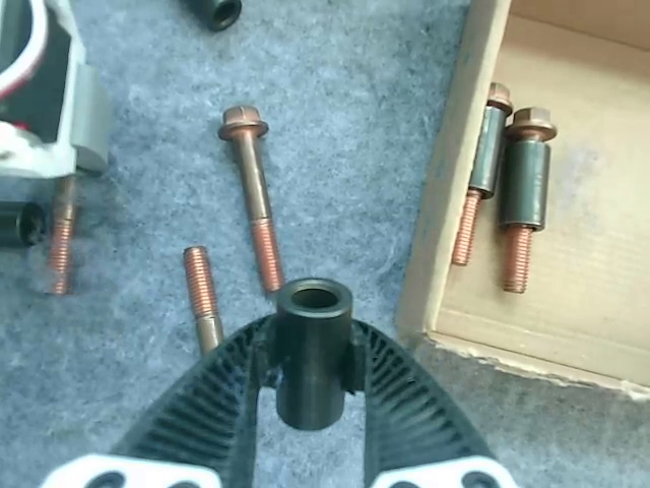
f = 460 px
The z-distance from the camera to the box seen at <447, 203> is 15 cm.
The estimated depth of the spot at pixel <531, 53> from the camera is 21 cm.
The estimated depth of the spot at pixel <9, 135> from the camera is 11 cm.
